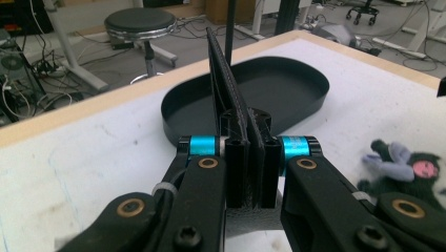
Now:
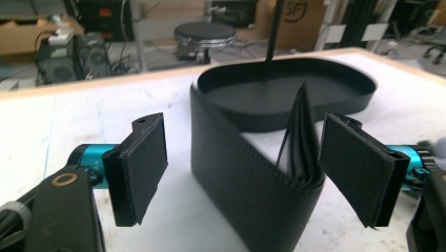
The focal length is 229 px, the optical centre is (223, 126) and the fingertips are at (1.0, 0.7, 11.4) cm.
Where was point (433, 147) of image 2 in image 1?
[388, 148]
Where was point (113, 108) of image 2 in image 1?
[70, 160]
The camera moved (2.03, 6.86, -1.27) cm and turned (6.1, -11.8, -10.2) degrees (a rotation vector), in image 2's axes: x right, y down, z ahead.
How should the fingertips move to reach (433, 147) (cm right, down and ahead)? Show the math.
Same point in image 1: (388, 148)
Lens distortion: small
Corrected for the turn = (388, 148) rotated by (-6.1, 11.8, 10.2) degrees = (468, 221)
Disparity in y = 221 − 147 = 74 px
Pixels from centre = 221 − 126 = 95 px
Depth = (focal length × move down − pixels from centre × move ahead) / disparity = (229 × 6.86 − 95 × (-1.27)) / 74 = (1570.94 − (-120.65)) / 74 = 1691.59 / 74 = 22.9 cm
Right of the camera ≈ 21.3 cm
Down from the camera ≈ 2.2 cm
Offset = (right, down, depth) − fingertips = (21.3, 2.2, 22.9) − (1.0, 0.7, 11.4) = (20.3, 1.5, 11.5) cm
If I closed now, would that point be between the fingertips? no
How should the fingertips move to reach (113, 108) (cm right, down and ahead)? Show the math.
Same point in image 1: (70, 160)
Lens distortion: small
Corrected for the turn = (70, 160) rotated by (-6.1, 11.8, 10.2) degrees = (124, 159)
Disparity in y = 159 − 108 = 51 px
Pixels from centre = 159 − 126 = 33 px
Depth = (focal length × move down − pixels from centre × move ahead) / disparity = (229 × 6.86 − 33 × (-1.27)) / 51 = (1570.94 − (-41.91)) / 51 = 1612.85 / 51 = 31.6 cm
Right of the camera = (x − centre x) × depth / focal length = (113 − 223) × 31.6 / 229 = -15.2 cm
Down from the camera = (y − centre y) × depth / focal length = (108 − 126) × 31.6 / 229 = -2.5 cm
Offset = (right, down, depth) − fingertips = (-15.2, -2.5, 31.6) − (1.0, 0.7, 11.4) = (-16.2, -3.2, 20.2) cm
If I closed now, would that point be between the fingertips? no
